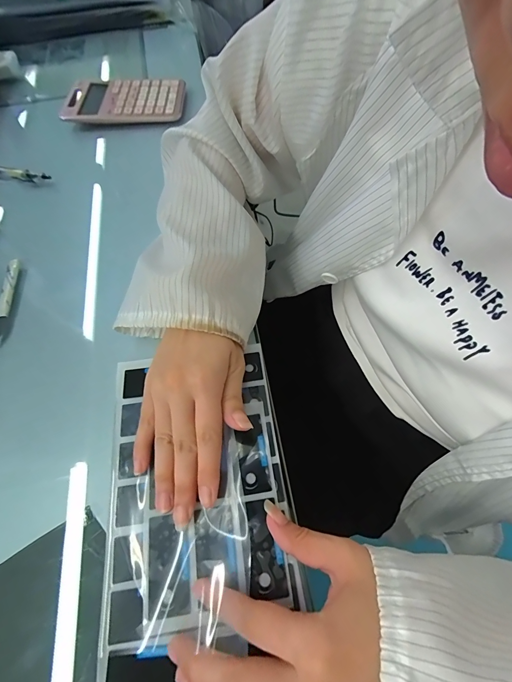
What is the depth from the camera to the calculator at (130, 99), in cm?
49.0
